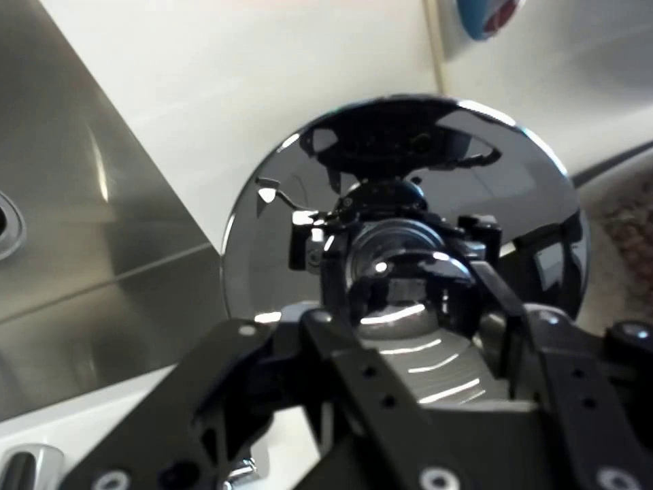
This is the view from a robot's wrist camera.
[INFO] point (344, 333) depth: 12 cm
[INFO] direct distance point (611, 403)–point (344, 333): 5 cm
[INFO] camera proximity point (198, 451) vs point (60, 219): point (198, 451)
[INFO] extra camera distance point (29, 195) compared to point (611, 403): 38 cm
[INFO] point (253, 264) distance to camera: 18 cm
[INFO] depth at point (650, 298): 26 cm
